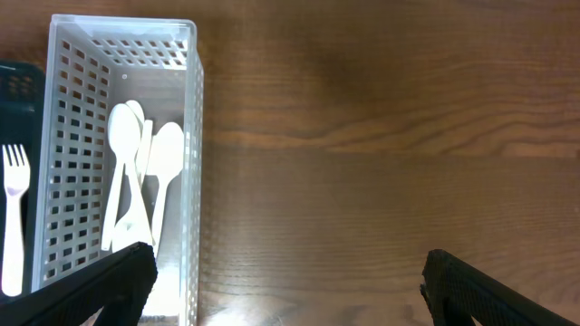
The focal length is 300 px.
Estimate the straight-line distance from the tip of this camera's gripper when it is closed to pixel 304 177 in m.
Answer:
0.255

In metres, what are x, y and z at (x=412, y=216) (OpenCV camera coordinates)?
(0.151, 0.067, 0.354)

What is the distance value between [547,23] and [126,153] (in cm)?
54.8

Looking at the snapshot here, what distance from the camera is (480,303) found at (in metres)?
0.069

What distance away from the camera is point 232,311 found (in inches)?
13.17

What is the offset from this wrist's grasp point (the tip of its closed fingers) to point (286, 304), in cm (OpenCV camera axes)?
(0.0, 13.1, 24.4)

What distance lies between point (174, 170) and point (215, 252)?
0.104m

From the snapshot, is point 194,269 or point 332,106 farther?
point 332,106

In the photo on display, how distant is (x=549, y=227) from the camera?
363 millimetres

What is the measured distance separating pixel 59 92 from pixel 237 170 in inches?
7.19

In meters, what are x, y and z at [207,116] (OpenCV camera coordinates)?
(-0.093, -0.053, 0.345)

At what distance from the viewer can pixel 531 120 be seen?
37.0cm

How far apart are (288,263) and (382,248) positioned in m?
0.113

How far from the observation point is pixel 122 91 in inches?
13.28

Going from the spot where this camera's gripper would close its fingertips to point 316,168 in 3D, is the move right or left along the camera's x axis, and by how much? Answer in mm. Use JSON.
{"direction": "right", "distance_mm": 35}

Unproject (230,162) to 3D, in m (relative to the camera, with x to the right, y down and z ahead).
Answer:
(-0.066, 0.001, 0.344)

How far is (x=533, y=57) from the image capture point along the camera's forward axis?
0.375 metres

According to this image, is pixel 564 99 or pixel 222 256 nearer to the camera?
pixel 222 256

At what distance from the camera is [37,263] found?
0.242 meters

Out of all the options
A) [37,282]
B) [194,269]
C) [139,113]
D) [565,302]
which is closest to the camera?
[37,282]

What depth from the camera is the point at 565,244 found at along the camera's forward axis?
1.191 ft

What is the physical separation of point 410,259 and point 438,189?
9.1 cm

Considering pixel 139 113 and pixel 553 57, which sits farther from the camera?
pixel 553 57

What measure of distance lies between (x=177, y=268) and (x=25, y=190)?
0.187 m

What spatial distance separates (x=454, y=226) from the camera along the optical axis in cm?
35.6

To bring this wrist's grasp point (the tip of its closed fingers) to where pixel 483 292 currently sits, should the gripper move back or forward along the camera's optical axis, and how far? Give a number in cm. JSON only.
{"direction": "back", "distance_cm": 2.7}

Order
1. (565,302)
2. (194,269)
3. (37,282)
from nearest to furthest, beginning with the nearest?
1. (37,282)
2. (194,269)
3. (565,302)
